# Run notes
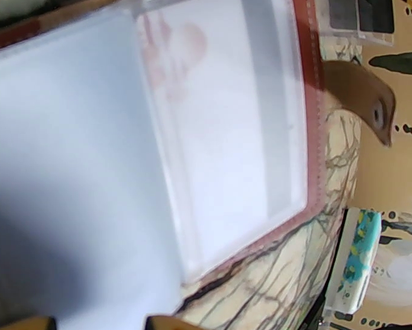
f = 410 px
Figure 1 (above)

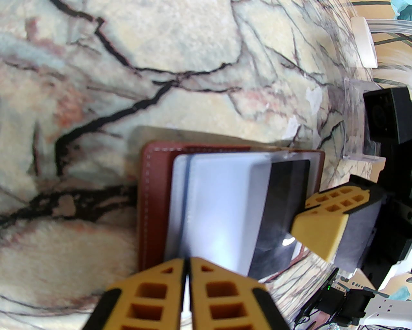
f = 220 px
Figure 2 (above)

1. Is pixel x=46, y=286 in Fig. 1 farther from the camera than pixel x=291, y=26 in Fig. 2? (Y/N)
N
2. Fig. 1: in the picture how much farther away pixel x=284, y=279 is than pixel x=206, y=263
Approximately 166 mm
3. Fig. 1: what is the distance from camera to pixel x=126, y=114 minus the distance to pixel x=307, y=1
Approximately -39 mm
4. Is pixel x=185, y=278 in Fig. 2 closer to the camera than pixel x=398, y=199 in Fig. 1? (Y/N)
Y
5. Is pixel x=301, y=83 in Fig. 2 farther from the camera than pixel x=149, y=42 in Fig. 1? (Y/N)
Y
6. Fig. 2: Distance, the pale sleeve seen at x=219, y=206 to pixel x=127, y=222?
Approximately 40 mm
